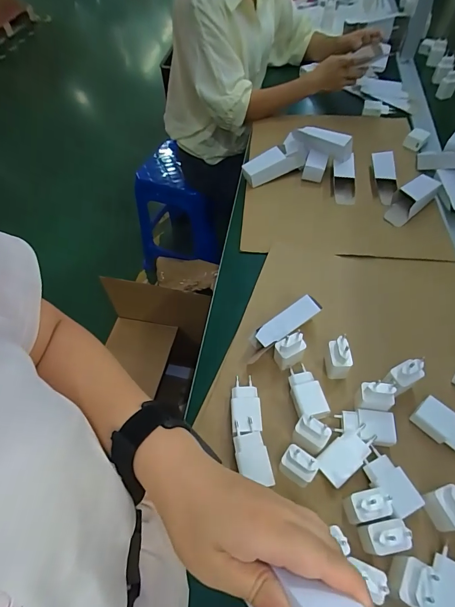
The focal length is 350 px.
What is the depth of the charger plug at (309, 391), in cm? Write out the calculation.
Opposite edges: (301, 363), (323, 417)
Actual size ≈ 8.0 cm
Apparent size = sqrt((323 - 301)^2 + (417 - 363)^2) = 58 px
Depth = focal length * actual size / apparent size = 350 * 8.0 / 58 = 48.3 cm
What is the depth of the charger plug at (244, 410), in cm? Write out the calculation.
Opposite edges: (237, 376), (240, 434)
Actual size ≈ 7.8 cm
Apparent size = sqrt((240 - 237)^2 + (434 - 376)^2) = 58 px
Depth = focal length * actual size / apparent size = 350 * 7.8 / 58 = 47.1 cm
